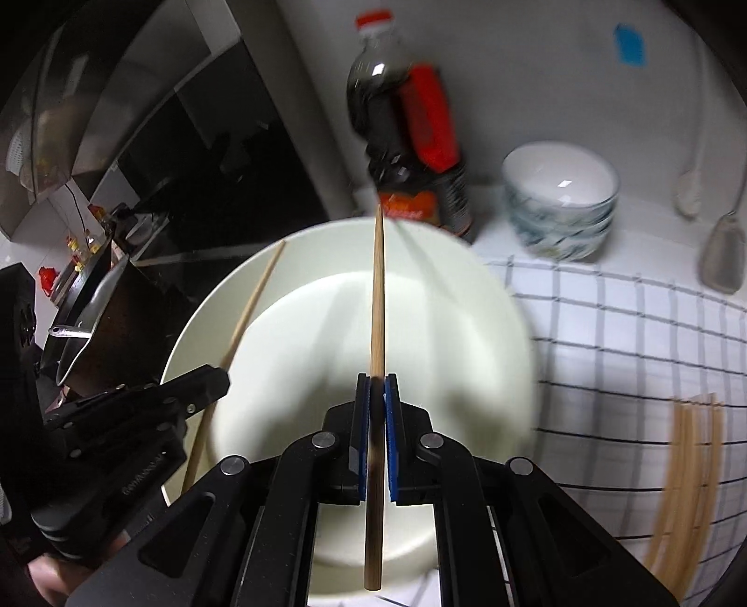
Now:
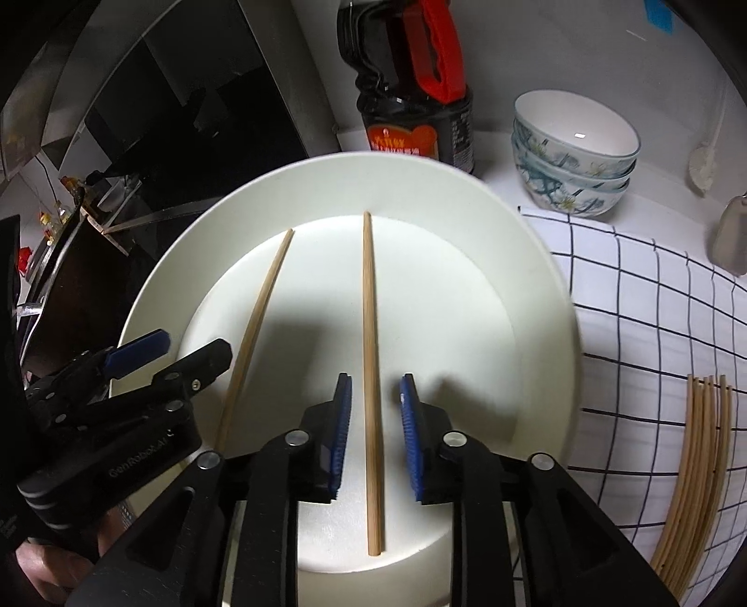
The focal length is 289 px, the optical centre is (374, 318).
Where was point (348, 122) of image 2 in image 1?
[362, 180]
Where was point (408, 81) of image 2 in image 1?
[410, 152]
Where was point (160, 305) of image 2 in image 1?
[198, 342]
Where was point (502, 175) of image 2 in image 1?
[498, 226]
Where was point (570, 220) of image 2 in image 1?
[556, 265]
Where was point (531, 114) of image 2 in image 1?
[518, 171]
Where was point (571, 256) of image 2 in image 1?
[555, 298]
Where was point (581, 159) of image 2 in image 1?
[557, 214]
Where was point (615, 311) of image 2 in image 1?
[595, 344]
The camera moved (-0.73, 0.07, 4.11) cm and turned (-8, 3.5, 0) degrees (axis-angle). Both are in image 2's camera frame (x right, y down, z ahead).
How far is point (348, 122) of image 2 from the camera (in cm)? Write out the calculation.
Same point in image 1: (362, 180)
Lens distortion: too large to triangulate
Estimated depth ~ 29.9 cm
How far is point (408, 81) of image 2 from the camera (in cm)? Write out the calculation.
Same point in image 1: (410, 152)
Lens distortion: too large to triangulate
Estimated depth ~ 16.0 cm
